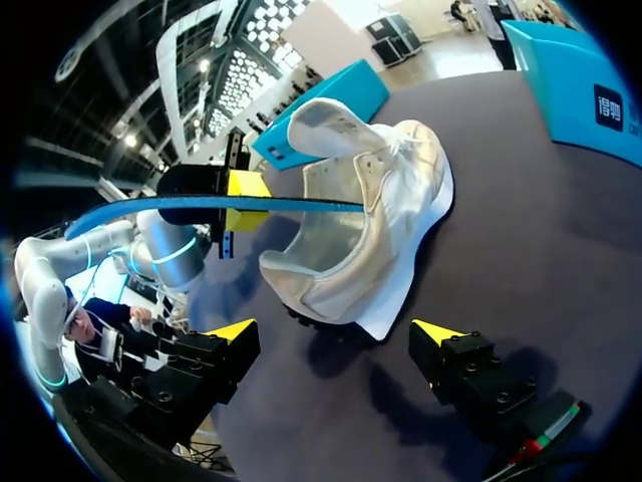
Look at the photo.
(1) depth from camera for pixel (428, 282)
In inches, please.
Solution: 7.3 in.
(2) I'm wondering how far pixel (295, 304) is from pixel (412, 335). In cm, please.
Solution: 8.3 cm.
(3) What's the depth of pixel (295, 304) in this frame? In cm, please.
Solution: 14.6 cm.
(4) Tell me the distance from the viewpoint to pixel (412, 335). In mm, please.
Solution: 108 mm.
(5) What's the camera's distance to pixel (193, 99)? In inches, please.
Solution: 184.5 in.
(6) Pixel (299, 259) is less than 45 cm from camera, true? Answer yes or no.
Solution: Yes.
